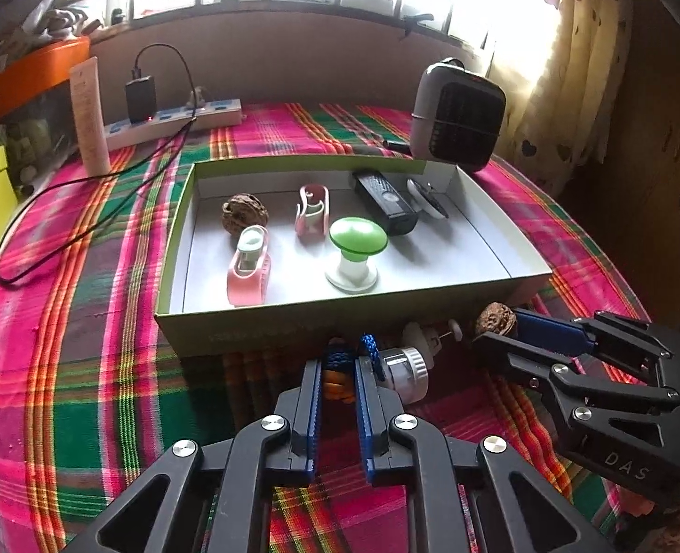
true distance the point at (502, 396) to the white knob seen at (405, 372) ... 0.076 m
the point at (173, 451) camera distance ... 0.059 m
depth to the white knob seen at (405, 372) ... 0.115 m
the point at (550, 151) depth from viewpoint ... 0.632 m
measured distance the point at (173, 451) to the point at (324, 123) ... 0.438 m
